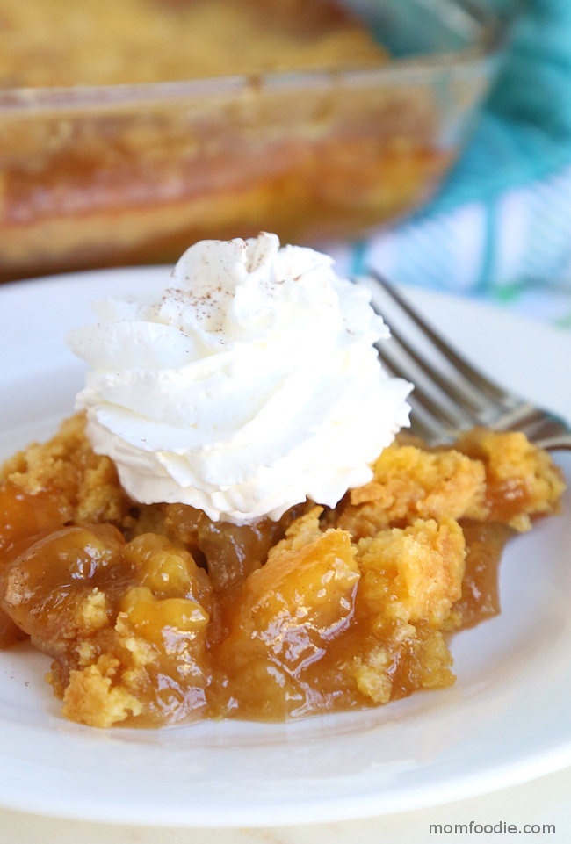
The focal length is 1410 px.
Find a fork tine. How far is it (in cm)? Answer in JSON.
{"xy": [444, 349], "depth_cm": 27.8}
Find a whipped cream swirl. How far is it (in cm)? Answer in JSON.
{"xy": [242, 384], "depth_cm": 22.4}
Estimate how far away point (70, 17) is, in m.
0.366
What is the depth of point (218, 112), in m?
0.308
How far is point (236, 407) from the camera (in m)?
0.222
